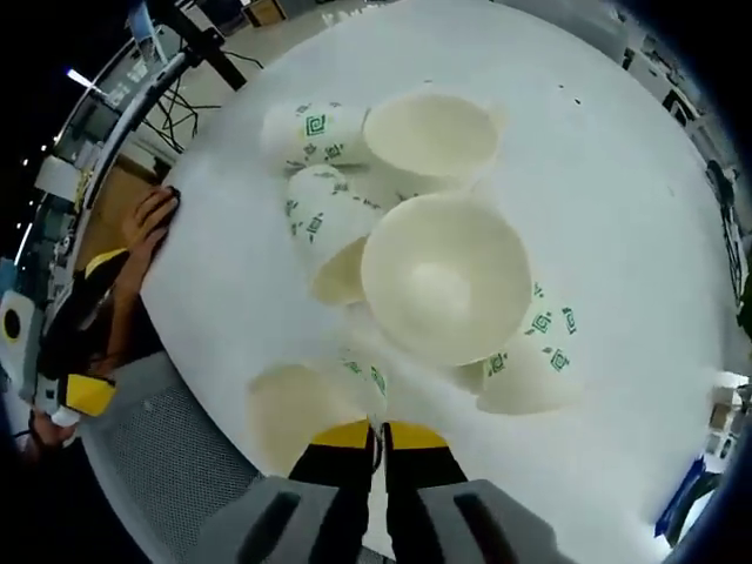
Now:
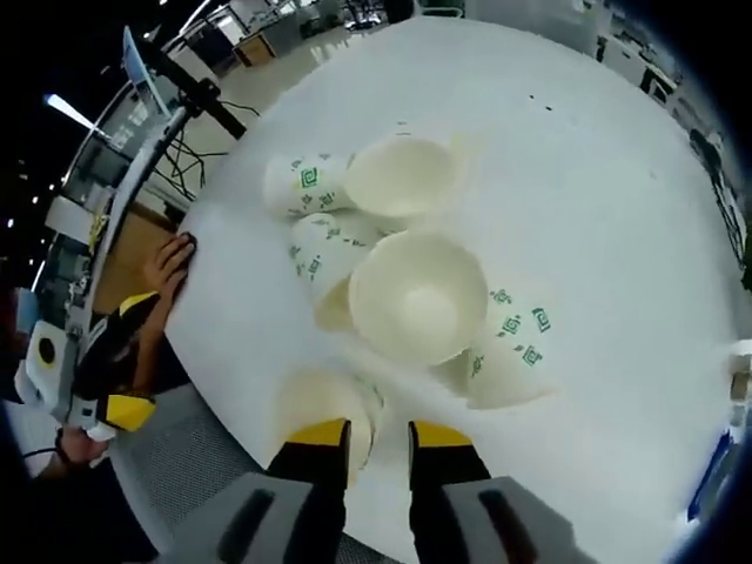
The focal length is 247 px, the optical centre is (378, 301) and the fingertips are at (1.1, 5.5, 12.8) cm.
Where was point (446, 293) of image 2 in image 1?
[478, 274]
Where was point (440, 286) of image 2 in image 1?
[471, 264]
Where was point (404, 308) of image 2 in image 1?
[427, 284]
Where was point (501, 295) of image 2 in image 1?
[534, 287]
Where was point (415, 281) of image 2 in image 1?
[442, 253]
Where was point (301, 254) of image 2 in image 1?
[298, 211]
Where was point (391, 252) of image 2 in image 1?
[421, 214]
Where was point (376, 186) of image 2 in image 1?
[403, 139]
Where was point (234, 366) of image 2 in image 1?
[214, 335]
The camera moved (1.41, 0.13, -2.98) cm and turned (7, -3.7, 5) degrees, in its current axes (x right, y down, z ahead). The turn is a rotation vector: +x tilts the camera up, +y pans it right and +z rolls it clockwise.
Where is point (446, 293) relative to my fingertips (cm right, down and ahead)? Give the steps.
Match in image 1: (478, 274)
Lens distortion: small
Without the rotation = (478, 274) rotated by (-7, 3.7, -5) degrees = (495, 294)
Parallax in x = 495 - 446 = 49 px
Pixels from centre = 495 - 378 = 117 px
Depth = (focal length · move right - pixels from centre · move ahead) / parallax = (247 · 1.41 - 117 · (-2.98)) / 49 = (348.27 - (-348.66)) / 49 = 696.93 / 49 = 14.2 cm
Right of the camera = (x - centre x) · depth / focal length = (446 - 378) · 14.2 / 247 = 3.9 cm
Down from the camera = (y - centre y) · depth / focal length = (293 - 301) · 14.2 / 247 = -0.5 cm
Offset = (right, down, depth) - fingertips = (3.9, -0.5, 14.2) - (1.1, 5.5, 12.8) = (2.8, -6.0, 1.4) cm
Between the fingers? no
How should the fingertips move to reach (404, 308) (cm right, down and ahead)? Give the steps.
Match in image 1: (427, 284)
Lens distortion: small
Without the rotation = (427, 284) rotated by (-7, 3.7, -5) degrees = (443, 309)
Parallax in x = 443 - 404 = 39 px
Pixels from centre = 443 - 378 = 65 px
Depth = (focal length · move right - pixels from centre · move ahead) / parallax = (247 · 1.41 - 65 · (-2.98)) / 39 = (348.27 - (-193.7)) / 39 = 541.97 / 39 = 13.9 cm
Right of the camera = (x - centre x) · depth / focal length = (404 - 378) · 13.9 / 247 = 1.5 cm
Down from the camera = (y - centre y) · depth / focal length = (308 - 301) · 13.9 / 247 = 0.4 cm
Offset = (right, down, depth) - fingertips = (1.5, 0.4, 13.9) - (1.1, 5.5, 12.8) = (0.4, -5.1, 1.1) cm
Between the fingers? no
